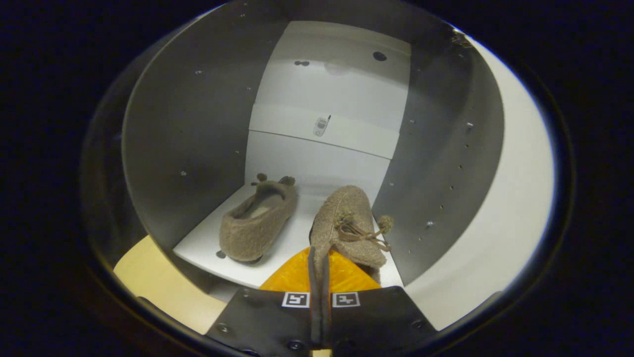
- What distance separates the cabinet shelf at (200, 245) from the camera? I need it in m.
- About 0.173 m.
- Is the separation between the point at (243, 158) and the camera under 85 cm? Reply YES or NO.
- YES.
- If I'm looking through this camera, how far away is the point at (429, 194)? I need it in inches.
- About 8.0 in.
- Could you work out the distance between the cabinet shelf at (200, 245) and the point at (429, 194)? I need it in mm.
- About 350 mm.
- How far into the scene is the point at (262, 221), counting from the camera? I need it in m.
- About 0.179 m.
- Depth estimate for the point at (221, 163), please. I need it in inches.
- About 10.5 in.
